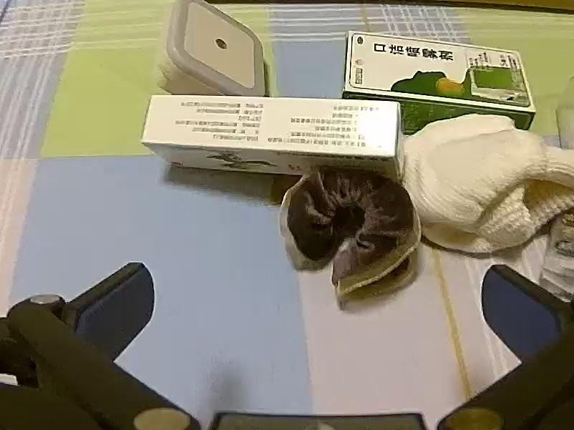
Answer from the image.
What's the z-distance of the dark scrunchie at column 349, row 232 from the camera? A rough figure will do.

25 centimeters, roughly.

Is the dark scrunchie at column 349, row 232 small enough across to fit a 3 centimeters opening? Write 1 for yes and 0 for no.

0

